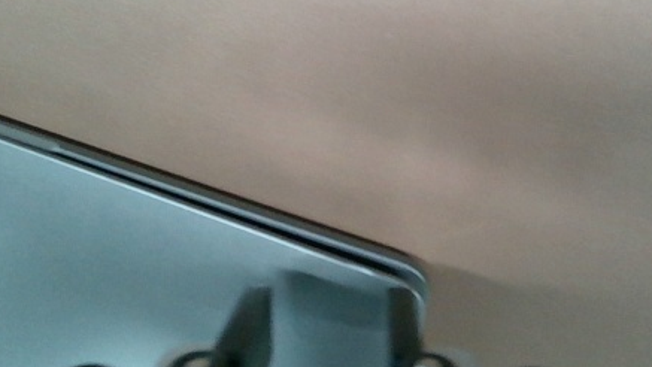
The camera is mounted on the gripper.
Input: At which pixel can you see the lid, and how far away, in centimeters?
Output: (66, 273), 19.0 cm
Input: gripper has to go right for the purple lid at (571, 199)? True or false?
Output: This image doesn't seem to have a purple lid in it.
